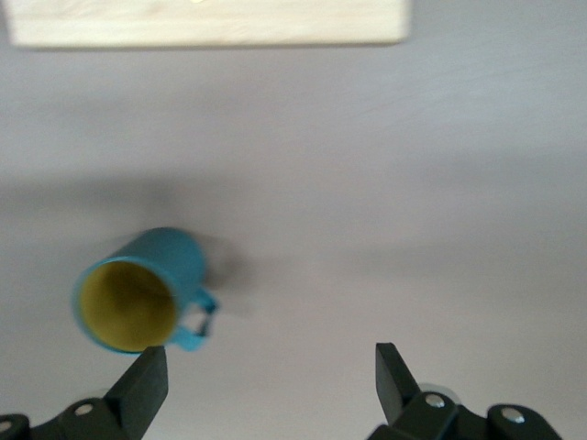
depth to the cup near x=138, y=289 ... 34.0 cm
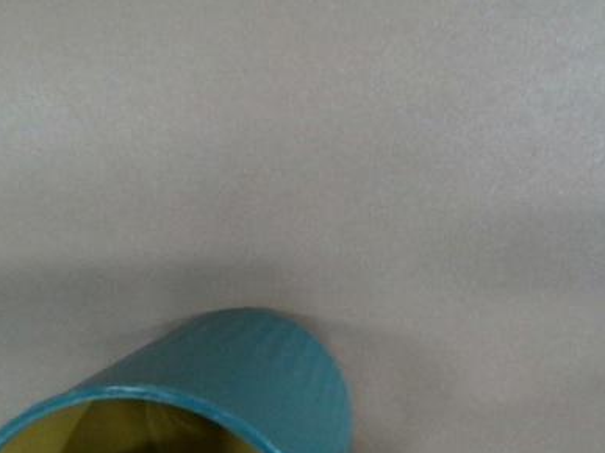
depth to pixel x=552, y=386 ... 20.2 cm
